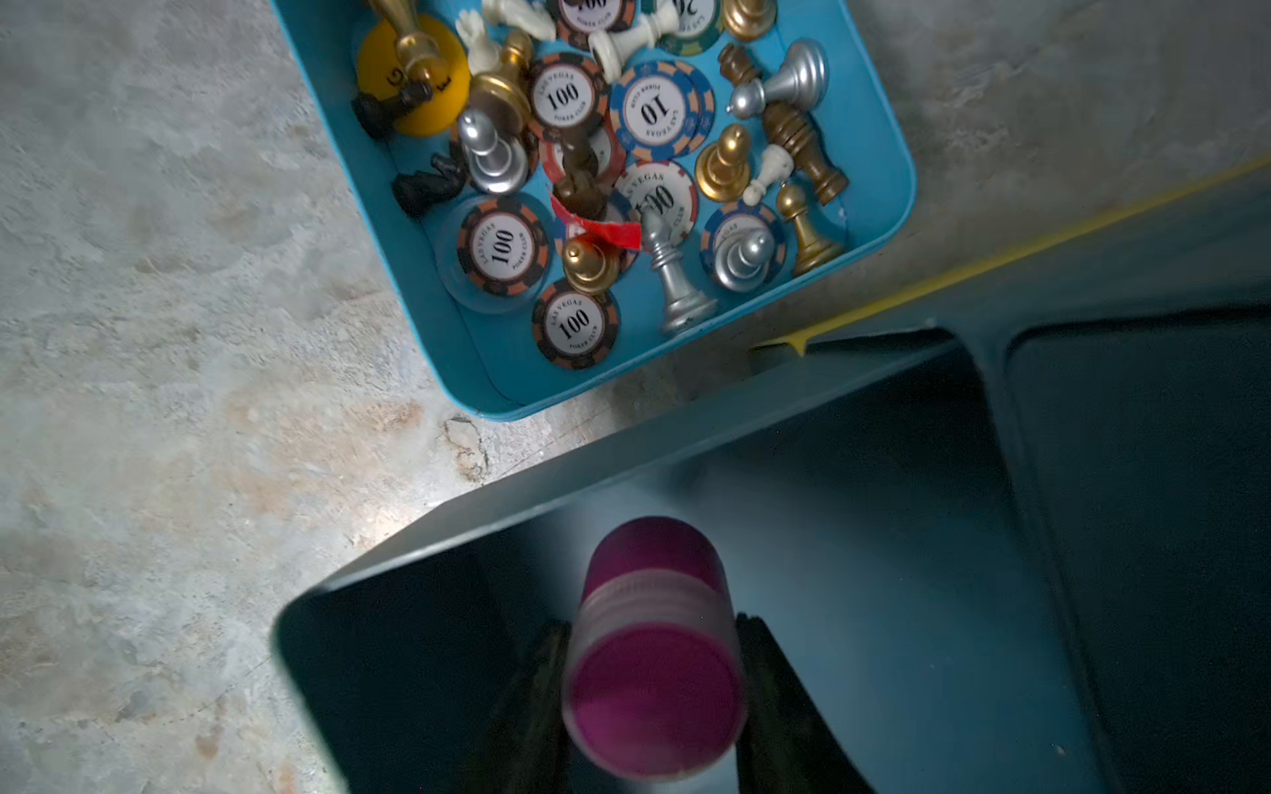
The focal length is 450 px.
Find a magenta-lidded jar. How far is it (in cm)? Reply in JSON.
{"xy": [668, 646], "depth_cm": 6.3}
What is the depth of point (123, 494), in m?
0.207
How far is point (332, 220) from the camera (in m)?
0.201
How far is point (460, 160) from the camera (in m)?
0.195
